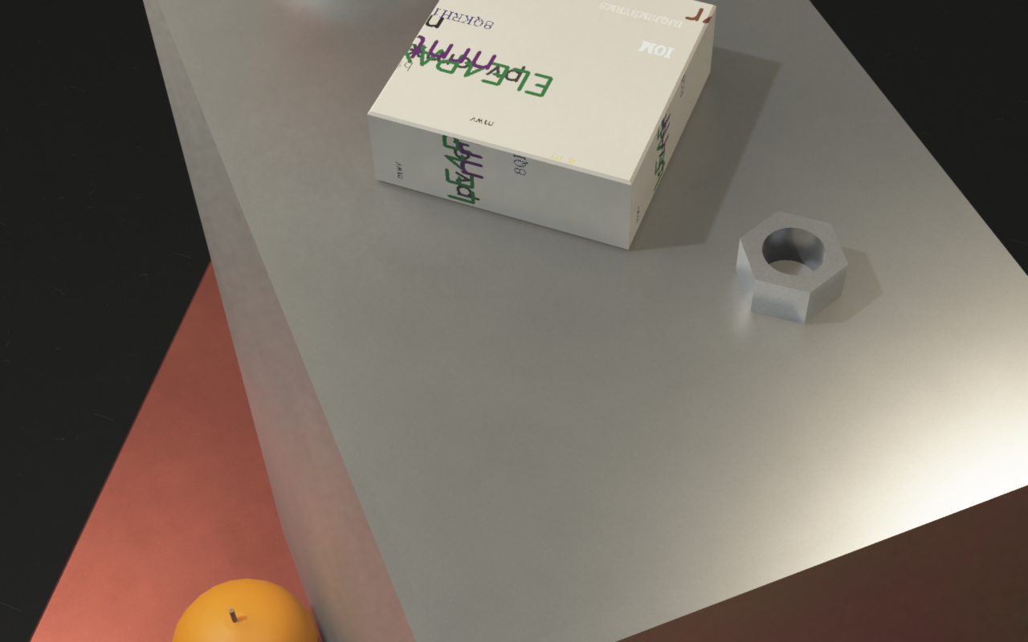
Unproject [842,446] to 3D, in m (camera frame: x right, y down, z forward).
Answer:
(0.084, 0.032, 0.408)

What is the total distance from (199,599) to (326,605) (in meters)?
0.12

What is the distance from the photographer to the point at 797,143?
47.5cm

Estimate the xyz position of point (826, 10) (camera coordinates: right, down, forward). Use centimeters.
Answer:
(43.2, -43.1, 222.7)

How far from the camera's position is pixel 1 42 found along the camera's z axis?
87.57 inches

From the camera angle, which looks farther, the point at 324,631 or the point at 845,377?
the point at 324,631

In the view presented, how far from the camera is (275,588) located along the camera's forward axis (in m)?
0.81

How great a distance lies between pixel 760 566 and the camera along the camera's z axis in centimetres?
38.7

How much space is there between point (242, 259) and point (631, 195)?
151mm

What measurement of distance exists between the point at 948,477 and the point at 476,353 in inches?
4.94

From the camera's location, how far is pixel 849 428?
16.21 inches

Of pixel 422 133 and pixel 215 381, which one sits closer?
pixel 422 133

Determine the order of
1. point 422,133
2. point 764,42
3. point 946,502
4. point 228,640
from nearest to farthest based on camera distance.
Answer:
point 946,502 < point 422,133 < point 764,42 < point 228,640

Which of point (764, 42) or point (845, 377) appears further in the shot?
point (764, 42)

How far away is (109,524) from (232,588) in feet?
0.43

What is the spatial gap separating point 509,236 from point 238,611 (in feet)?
1.29

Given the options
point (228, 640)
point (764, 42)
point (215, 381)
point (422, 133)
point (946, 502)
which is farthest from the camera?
point (215, 381)

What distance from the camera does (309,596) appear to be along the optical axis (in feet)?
2.72

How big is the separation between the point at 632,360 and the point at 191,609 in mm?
438

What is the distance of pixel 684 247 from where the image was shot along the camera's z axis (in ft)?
1.48

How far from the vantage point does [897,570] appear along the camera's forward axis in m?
0.41

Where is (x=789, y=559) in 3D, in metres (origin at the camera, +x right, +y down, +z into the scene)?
(0.066, 0.058, 0.388)

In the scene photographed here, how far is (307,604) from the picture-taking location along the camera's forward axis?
0.86 metres
